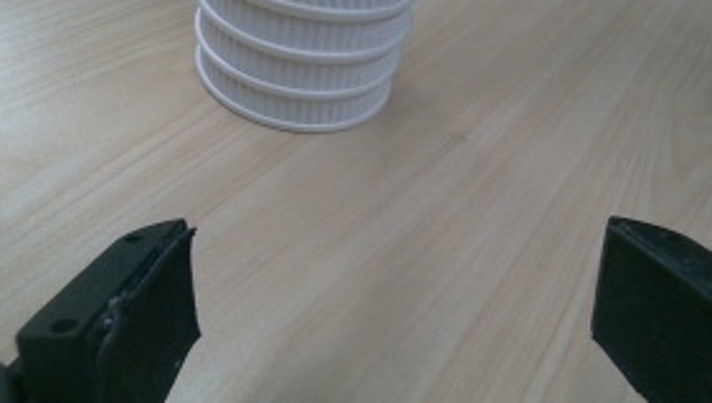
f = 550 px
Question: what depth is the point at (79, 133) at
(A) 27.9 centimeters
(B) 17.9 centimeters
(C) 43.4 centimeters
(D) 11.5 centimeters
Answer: B

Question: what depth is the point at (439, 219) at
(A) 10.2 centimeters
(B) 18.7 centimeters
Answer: B

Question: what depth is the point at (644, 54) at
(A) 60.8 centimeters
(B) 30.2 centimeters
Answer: B

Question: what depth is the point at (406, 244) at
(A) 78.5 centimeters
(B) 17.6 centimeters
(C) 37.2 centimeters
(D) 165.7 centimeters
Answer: B

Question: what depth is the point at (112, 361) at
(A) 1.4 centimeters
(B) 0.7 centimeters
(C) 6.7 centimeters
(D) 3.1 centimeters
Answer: C

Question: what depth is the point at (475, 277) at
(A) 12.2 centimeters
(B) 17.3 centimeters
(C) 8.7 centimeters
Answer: B

